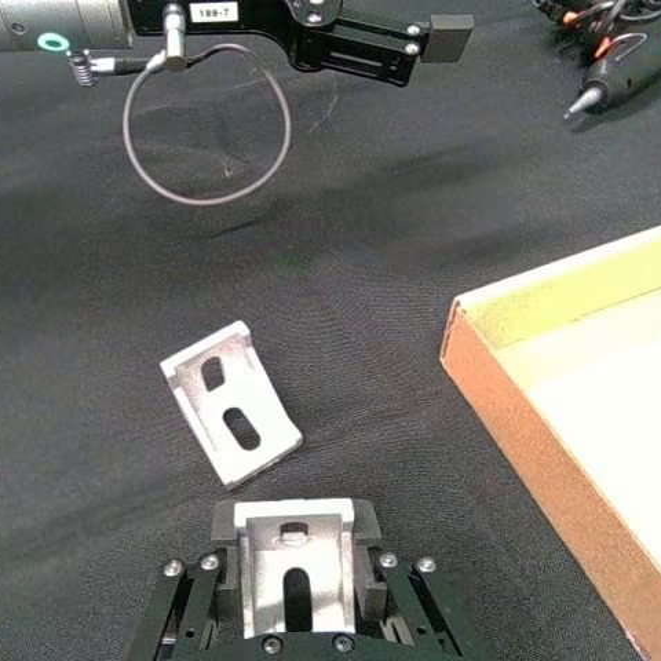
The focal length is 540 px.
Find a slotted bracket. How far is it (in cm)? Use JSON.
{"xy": [227, 404], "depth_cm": 22.5}
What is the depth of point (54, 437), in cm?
23.2
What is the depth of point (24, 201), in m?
0.334
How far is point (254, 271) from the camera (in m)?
0.280
